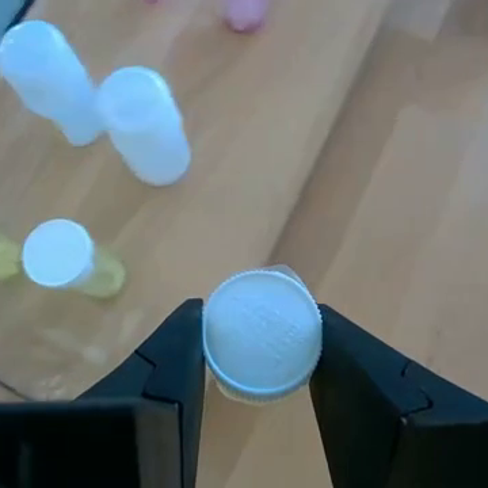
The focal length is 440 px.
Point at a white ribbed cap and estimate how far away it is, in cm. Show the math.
Pixel: (58, 244)
Edges: (22, 252), (92, 252)
Size in the image = 92 − 22 = 70 px
True size ≈ 2.7 cm
Distance from the camera = focal length × true size / size in the image = 440 × 2.7 / 70 = 17.0 cm
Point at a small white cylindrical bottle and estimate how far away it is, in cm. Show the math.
Pixel: (39, 67)
Edges: (11, 27), (97, 137)
Size in the image = √((97 − 11)² + (137 − 27)²) = 140 px
True size ≈ 6.6 cm
Distance from the camera = focal length × true size / size in the image = 440 × 6.6 / 140 = 20.7 cm
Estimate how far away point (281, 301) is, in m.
0.10
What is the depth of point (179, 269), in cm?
22.6
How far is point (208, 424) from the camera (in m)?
0.07
